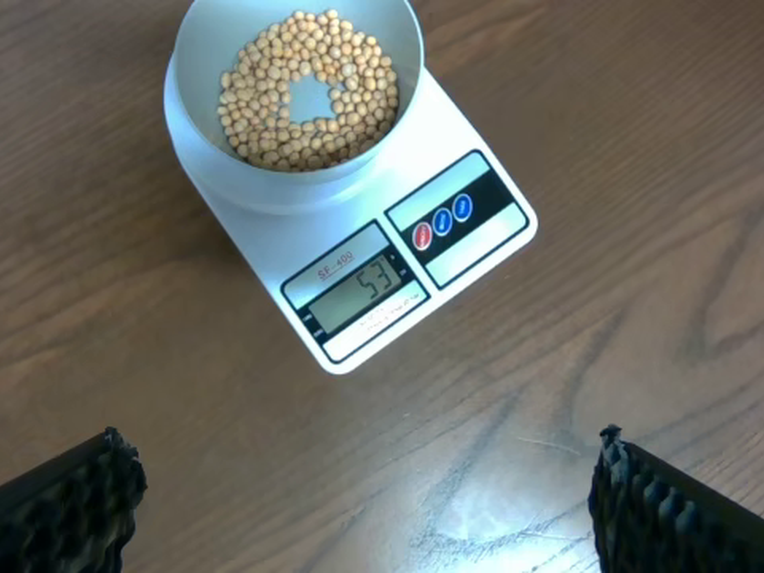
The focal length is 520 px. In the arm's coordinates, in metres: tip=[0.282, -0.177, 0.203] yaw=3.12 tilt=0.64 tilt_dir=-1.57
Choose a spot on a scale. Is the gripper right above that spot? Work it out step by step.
Scale: at (263, 239)
Where the gripper would land: (373, 409)
Error right in the image ≈ -0.063 m
Error up in the image ≈ 0.094 m
Image right, in the arm's axes = (cos(yaw), sin(yaw)) = (cos(3.12), sin(3.12)) = (-1.000, 0.022)
Image up, in the arm's axes = (-sin(yaw), cos(yaw)) = (-0.022, -1.000)
Move = error right × image right + error up × image up = -0.063 × (-1.000, 0.022) + 0.094 × (-0.022, -1.000) = (0.061, -0.095) m
Goal = tip + move = (0.282, -0.177) + (0.061, -0.095) = (0.343, -0.272) m
Length of the move = √(0.061² + (-0.095)²) = 0.113 m
Lined up (within 0.02 m)? 0.113 ≥ 0.02, so no
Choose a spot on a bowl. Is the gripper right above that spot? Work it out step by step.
Bowl: at (311, 99)
Where the gripper would land: (373, 409)
Error right in the image ≈ -0.037 m
Error up in the image ≈ 0.168 m
Image right, in the arm's axes = (cos(yaw), sin(yaw)) = (cos(3.12), sin(3.12)) = (-1.000, 0.022)
Image up, in the arm's axes = (-sin(yaw), cos(yaw)) = (-0.022, -1.000)
Move = error right × image right + error up × image up = -0.037 × (-1.000, 0.022) + 0.168 × (-0.022, -1.000) = (0.033, -0.169) m
Goal = tip + move = (0.282, -0.177) + (0.033, -0.169) = (0.315, -0.346) m
Length of the move = √(0.033² + (-0.169)²) = 0.172 m
Lined up (within 0.02 m)? 0.172 ≥ 0.02, so no
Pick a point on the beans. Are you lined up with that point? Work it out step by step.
Beans: at (263, 110)
Where the gripper would land: (373, 409)
Error right in the image ≈ -0.061 m
Error up in the image ≈ 0.159 m
Image right, in the arm's axes = (cos(yaw), sin(yaw)) = (cos(3.12), sin(3.12)) = (-1.000, 0.022)
Image up, in the arm's axes = (-sin(yaw), cos(yaw)) = (-0.022, -1.000)
Move = error right × image right + error up × image up = -0.061 × (-1.000, 0.022) + 0.159 × (-0.022, -1.000) = (0.058, -0.160) m
Goal = tip + move = (0.282, -0.177) + (0.058, -0.160) = (0.340, -0.337) m
Length of the move = √(0.058² + (-0.160)²) = 0.170 m
Lined up (within 0.02 m)? 0.170 ≥ 0.02, so no
